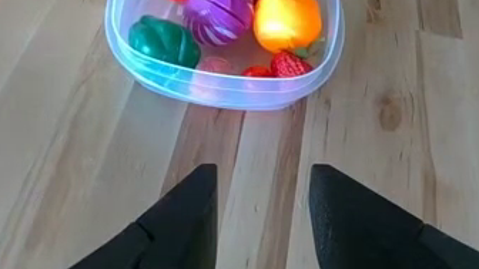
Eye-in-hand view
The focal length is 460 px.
Input: To move the green pepper located at (x=161, y=39) onto the spot of the strawberry located at (x=288, y=66) by the shortest path, which way does it go in the image, left or right?
Output: right
Input: Would denying that the green pepper located at (x=161, y=39) is to the right of the strawberry located at (x=288, y=66) be a mistake?
Output: no
